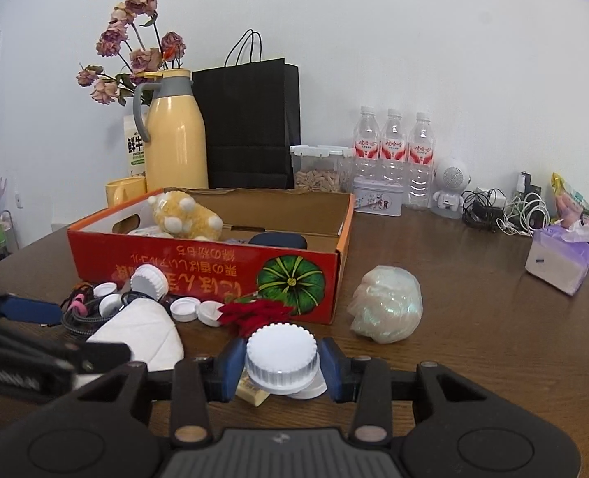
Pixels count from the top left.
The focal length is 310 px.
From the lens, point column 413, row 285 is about 23.4 centimeters away.
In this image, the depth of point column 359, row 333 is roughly 24.3 centimeters.
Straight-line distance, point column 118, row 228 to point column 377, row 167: 53.5 centimeters.
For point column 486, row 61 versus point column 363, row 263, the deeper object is point column 486, row 61.
